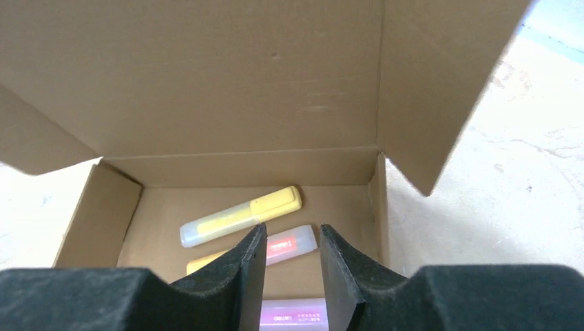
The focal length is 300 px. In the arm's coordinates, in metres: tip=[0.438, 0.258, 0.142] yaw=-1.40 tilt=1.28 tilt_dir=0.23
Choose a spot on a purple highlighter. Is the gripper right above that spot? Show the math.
Purple highlighter: pixel (286, 314)
Spot straight below the gripper: (321, 263)
Gap right in the picture: about -0.028 m
Gap up in the picture: about -0.039 m
Picture right, in the arm's axes = (cos(yaw), sin(yaw)) = (cos(-1.40), sin(-1.40)) = (0.170, -0.985)
Picture up, in the arm's axes = (-sin(yaw), cos(yaw)) = (0.985, 0.170)
Move = gap right * picture right + gap up * picture up = -0.028 * (0.170, -0.985) + (-0.039) * (0.985, 0.170) = (-0.043, 0.021) m
Target = tip + move = (0.438, 0.258) + (-0.043, 0.021) = (0.395, 0.279) m
Length of the move = sqrt((-0.043)^2 + 0.021^2) = 0.048 m
Lined up (within 0.02 m)? 0.048 >= 0.02, so no
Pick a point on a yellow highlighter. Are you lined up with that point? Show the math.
Yellow highlighter: pixel (280, 203)
Spot straight below the gripper: (321, 263)
Gap right in the picture: about -0.034 m
Gap up in the picture: about 0.051 m
Picture right, in the arm's axes = (cos(yaw), sin(yaw)) = (cos(-1.40), sin(-1.40)) = (0.170, -0.985)
Picture up, in the arm's axes = (-sin(yaw), cos(yaw)) = (0.985, 0.170)
Move = gap right * picture right + gap up * picture up = -0.034 * (0.170, -0.985) + 0.051 * (0.985, 0.170) = (0.044, 0.042) m
Target = tip + move = (0.438, 0.258) + (0.044, 0.042) = (0.482, 0.300) m
Length of the move = sqrt(0.044^2 + 0.042^2) = 0.061 m
Lined up (within 0.02 m)? 0.061 >= 0.02, so no
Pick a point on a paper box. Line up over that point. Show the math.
Paper box: pixel (234, 99)
Spot straight below the gripper: (321, 263)
Gap right in the picture: about -0.039 m
Gap up in the picture: about 0.082 m
Picture right, in the arm's axes = (cos(yaw), sin(yaw)) = (cos(-1.40), sin(-1.40)) = (0.170, -0.985)
Picture up, in the arm's axes = (-sin(yaw), cos(yaw)) = (0.985, 0.170)
Move = gap right * picture right + gap up * picture up = -0.039 * (0.170, -0.985) + 0.082 * (0.985, 0.170) = (0.074, 0.052) m
Target = tip + move = (0.438, 0.258) + (0.074, 0.052) = (0.512, 0.310) m
Length of the move = sqrt(0.074^2 + 0.052^2) = 0.090 m
Lined up before the move (within 0.02 m)? 0.090 >= 0.02, so no
